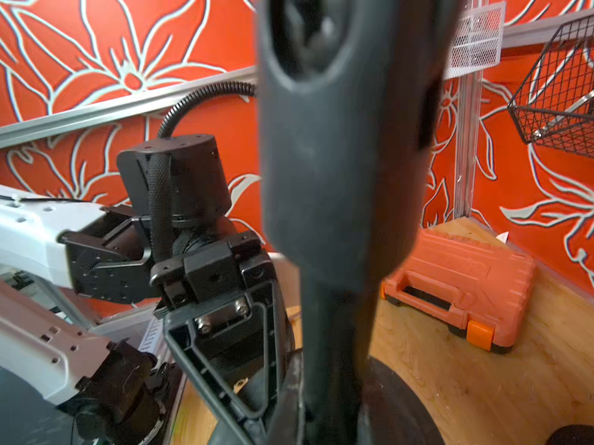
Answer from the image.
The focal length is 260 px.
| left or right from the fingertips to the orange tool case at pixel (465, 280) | right |
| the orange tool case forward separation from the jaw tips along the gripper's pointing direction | 304 millimeters |
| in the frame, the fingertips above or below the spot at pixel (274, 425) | above |
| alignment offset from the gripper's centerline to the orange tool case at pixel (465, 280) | right by 234 millimeters, down by 199 millimeters |
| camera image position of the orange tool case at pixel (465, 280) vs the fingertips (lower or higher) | higher |
